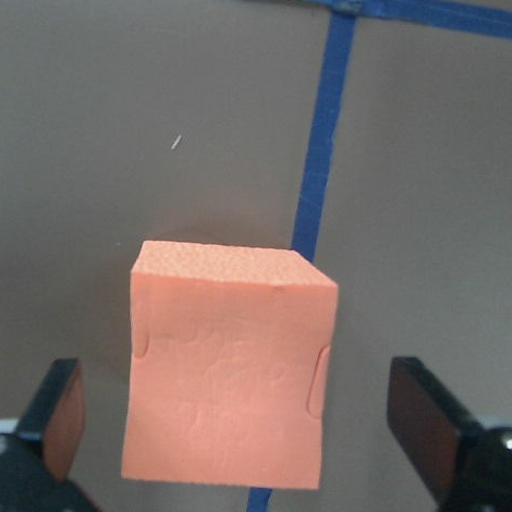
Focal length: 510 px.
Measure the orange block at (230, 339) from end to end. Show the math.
Actual size ≈ 8.0 cm
Endpoints: (221, 483), (236, 247)
Apparent size = √((236 − 221)² + (483 − 247)²) = 236 px
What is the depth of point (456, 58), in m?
0.192
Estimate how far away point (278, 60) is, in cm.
19.0
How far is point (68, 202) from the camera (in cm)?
19.7
